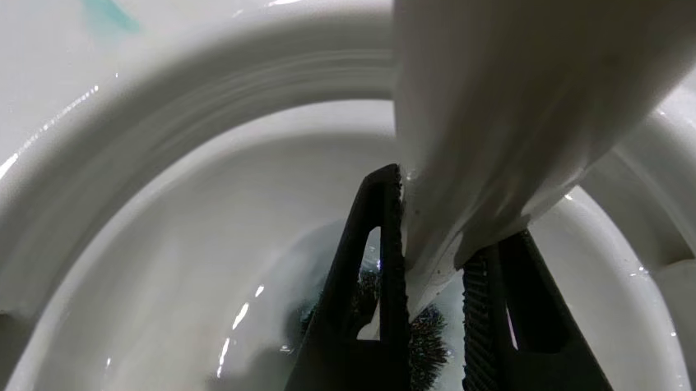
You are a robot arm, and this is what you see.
Input: At what distance from the camera does pixel (x=224, y=358) appear?
Output: Roughly 10.9 in
Input: At what distance from the camera does pixel (x=315, y=108) appear?
Output: Roughly 9.5 in
Input: At what distance from the camera does pixel (x=138, y=66) appear?
Output: Roughly 6.7 in
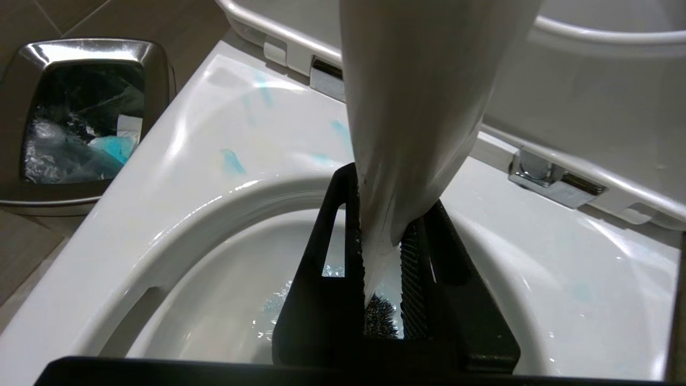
Input: At what distance from the camera does pixel (x=237, y=155) appear?
Output: Roughly 9.7 in
Input: At what distance from the camera does pixel (x=511, y=127) appear?
Output: Roughly 9.2 in
Input: At what distance from the camera does pixel (x=554, y=248) appear?
Output: Roughly 9.8 in
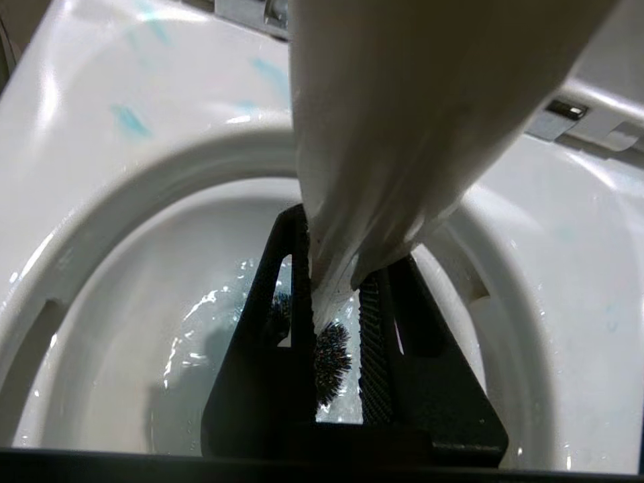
Input: At what distance from the camera does pixel (x=587, y=94) appear?
Output: Roughly 10.0 in
Input: At what distance from the camera does pixel (x=224, y=153) appear?
Output: Roughly 9.9 in
Input: At what distance from the camera does pixel (x=552, y=258) appear?
Output: Roughly 10.4 in
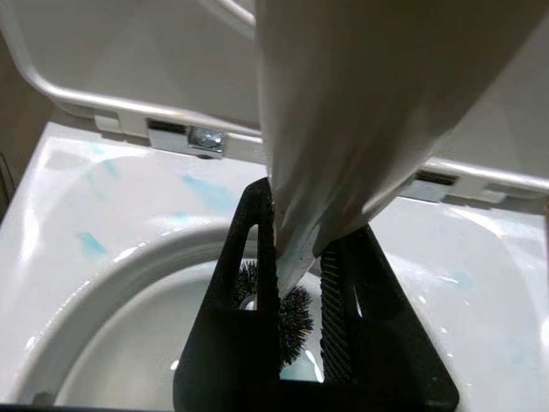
Input: At what distance from the camera does pixel (x=487, y=172) appear?
Output: Roughly 11.2 in
Input: At what distance from the camera does pixel (x=93, y=141) appear?
Output: Roughly 12.0 in
Input: At what distance from the camera does pixel (x=110, y=190) appear?
Output: Roughly 11.3 in
